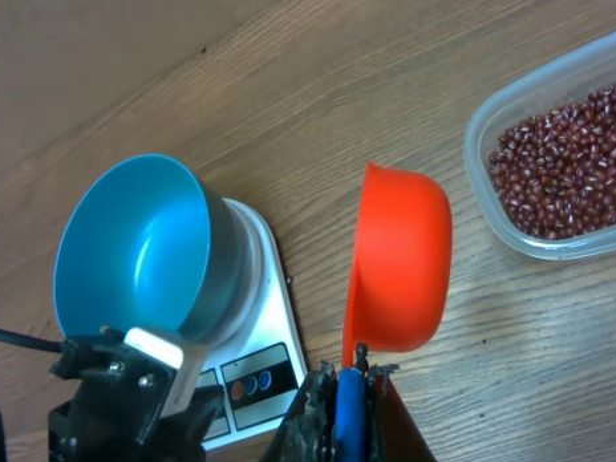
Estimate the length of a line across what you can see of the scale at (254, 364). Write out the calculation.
Actual size ≈ 17.3 cm
Edge pixels: (243, 438), (272, 234)
Size in the image = √((272 − 243)² + (438 − 234)²) = 206 px
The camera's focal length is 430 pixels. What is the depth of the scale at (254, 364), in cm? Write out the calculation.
Depth = focal length × actual size ÷ size in the image = 430 × 17.3 ÷ 206 = 36.1 cm
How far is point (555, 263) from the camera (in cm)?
30.9
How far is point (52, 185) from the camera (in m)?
0.575
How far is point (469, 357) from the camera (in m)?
0.317
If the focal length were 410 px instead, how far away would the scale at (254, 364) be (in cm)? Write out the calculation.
Depth = focal length × actual size ÷ size in the image = 410 × 17.3 ÷ 206 = 34.4 cm
